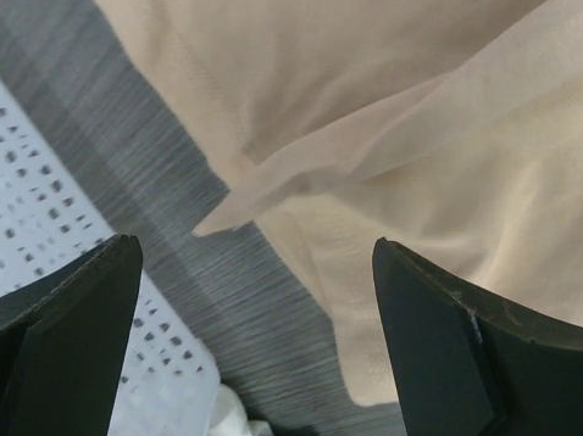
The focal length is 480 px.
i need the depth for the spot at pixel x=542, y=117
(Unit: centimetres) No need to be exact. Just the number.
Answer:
16
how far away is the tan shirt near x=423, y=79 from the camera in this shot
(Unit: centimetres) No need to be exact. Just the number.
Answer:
16
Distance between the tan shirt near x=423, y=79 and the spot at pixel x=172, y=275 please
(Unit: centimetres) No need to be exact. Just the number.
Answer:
16
